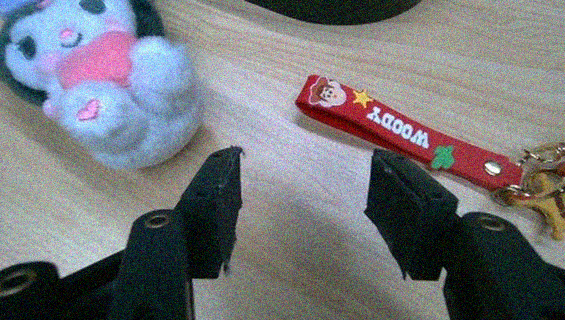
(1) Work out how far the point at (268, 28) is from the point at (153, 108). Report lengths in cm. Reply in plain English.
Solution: The straight-line distance between the point at (268, 28) and the point at (153, 108) is 10.1 cm.
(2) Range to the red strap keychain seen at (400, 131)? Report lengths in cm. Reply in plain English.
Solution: The red strap keychain seen at (400, 131) sits 13.8 cm from the camera.
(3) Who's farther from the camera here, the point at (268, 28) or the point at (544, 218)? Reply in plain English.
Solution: From the camera's viewpoint, the farther of the point at (268, 28) and the point at (544, 218) is the point at (268, 28).
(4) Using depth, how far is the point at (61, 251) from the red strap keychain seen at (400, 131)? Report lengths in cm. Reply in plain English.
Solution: A straight line from the point at (61, 251) to the red strap keychain seen at (400, 131) would be 16.2 cm long.
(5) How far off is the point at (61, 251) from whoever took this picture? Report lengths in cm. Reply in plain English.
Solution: The scene depth at the point at (61, 251) is 12.5 cm.
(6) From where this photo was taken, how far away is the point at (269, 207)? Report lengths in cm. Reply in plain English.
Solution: Looking through the camera, the point at (269, 207) is about 13.2 cm away.
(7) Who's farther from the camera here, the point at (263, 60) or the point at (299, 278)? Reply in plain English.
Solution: When the point at (263, 60) and the point at (299, 278) are compared by camera distance, the farther is the point at (263, 60).
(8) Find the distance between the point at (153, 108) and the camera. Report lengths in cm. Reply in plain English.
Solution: From where the picture was taken, the point at (153, 108) is about 10.7 cm away.
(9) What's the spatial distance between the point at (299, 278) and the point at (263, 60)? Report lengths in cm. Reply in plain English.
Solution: The distance separating the point at (299, 278) and the point at (263, 60) is roughly 11.8 cm.
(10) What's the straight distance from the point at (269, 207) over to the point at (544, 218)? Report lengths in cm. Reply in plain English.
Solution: The direct distance between the point at (269, 207) and the point at (544, 218) works out to 12.3 cm.
